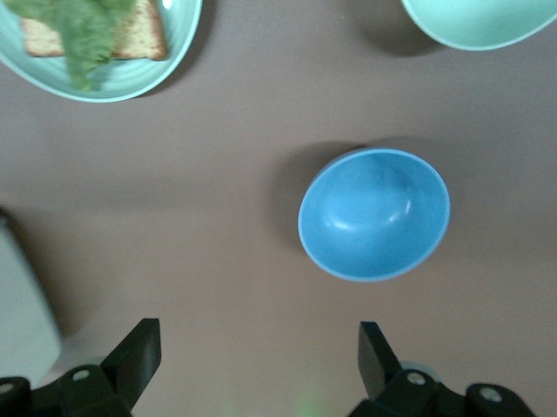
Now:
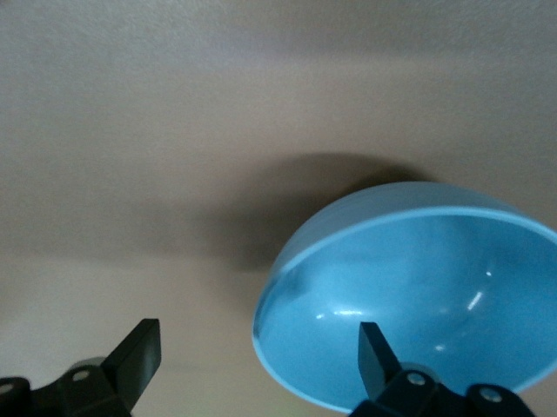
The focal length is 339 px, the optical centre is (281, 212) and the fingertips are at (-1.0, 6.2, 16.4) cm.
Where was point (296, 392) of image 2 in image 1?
[322, 266]
